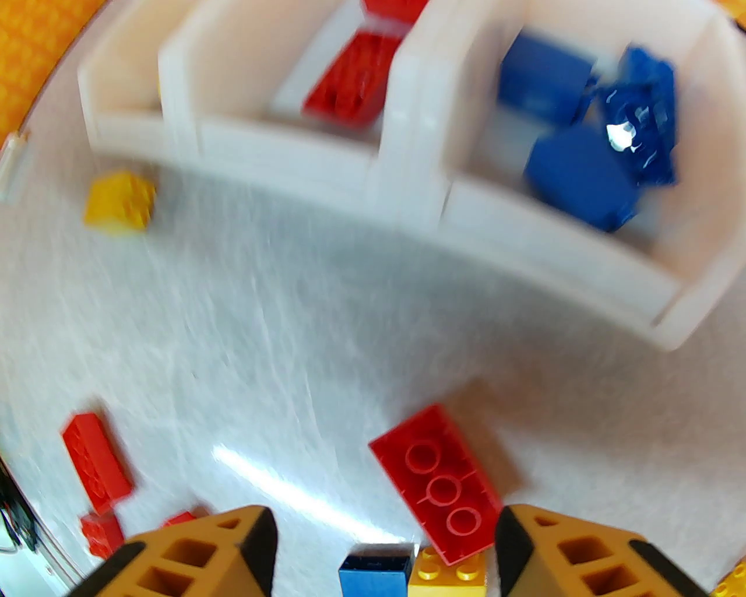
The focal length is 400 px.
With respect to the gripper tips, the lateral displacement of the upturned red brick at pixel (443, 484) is 24 millimetres right.
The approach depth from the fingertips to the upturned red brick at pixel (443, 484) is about 39 millimetres.
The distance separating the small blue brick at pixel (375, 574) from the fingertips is 87 millimetres.
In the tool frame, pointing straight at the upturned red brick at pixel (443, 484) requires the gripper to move down.
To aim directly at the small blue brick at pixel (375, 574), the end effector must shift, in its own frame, down.
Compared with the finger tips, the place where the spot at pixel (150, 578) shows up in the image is lower.
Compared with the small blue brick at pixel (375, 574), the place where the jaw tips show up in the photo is higher.
